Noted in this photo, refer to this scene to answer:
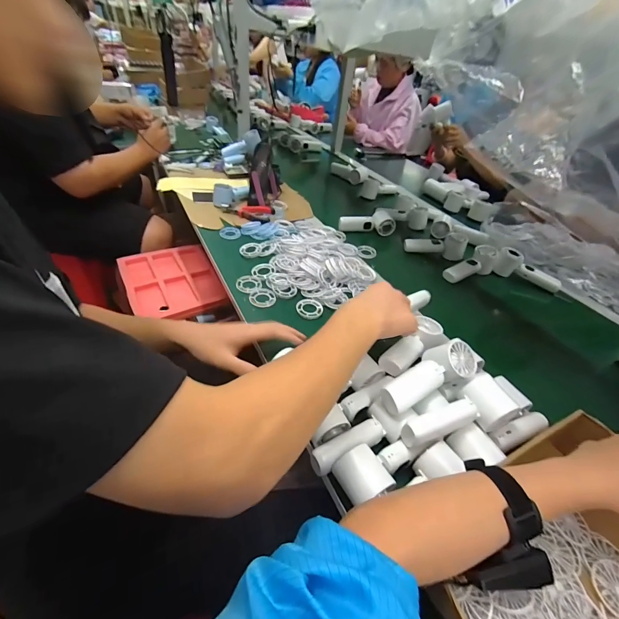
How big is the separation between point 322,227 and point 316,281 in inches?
10.78

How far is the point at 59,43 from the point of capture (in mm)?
307

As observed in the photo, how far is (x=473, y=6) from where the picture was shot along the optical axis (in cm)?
37.9

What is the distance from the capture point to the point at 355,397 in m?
0.44

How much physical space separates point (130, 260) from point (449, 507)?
1119 mm

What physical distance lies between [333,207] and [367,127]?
460 millimetres

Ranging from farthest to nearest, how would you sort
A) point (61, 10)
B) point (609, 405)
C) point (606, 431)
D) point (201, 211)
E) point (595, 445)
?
point (201, 211), point (609, 405), point (606, 431), point (595, 445), point (61, 10)

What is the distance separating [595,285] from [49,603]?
3.742ft

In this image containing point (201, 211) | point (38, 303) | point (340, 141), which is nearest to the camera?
point (38, 303)

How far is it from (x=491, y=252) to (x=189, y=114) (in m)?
1.69

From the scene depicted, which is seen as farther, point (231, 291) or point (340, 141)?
point (340, 141)

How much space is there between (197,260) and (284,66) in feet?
5.79

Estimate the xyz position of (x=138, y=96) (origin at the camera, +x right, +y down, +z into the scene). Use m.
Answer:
(-0.922, -1.152, 1.735)

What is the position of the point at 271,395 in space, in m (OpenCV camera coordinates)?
(-0.028, 0.064, 0.239)

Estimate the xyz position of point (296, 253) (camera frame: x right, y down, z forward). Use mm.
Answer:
(-28, -126, 730)

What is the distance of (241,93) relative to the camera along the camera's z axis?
1184 millimetres

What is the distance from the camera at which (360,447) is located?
0.39 metres

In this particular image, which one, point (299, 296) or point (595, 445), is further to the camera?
point (299, 296)

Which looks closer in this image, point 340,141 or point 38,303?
point 38,303

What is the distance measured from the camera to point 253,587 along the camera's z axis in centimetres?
19.9

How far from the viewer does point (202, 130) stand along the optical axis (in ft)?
5.17

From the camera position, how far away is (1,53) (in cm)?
27.4

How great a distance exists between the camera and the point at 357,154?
1544 mm
